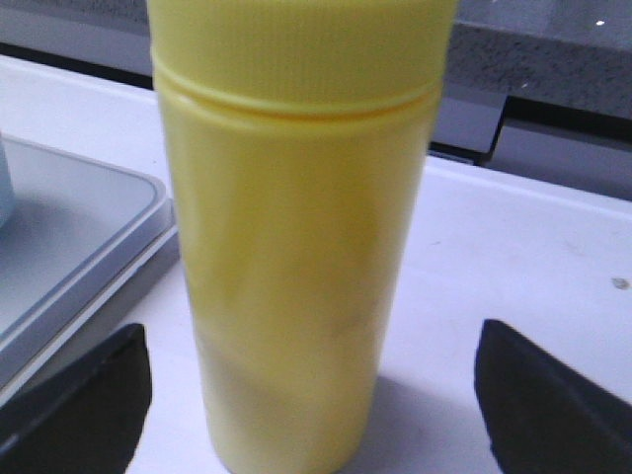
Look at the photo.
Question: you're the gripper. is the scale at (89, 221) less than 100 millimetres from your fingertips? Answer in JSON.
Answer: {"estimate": false}

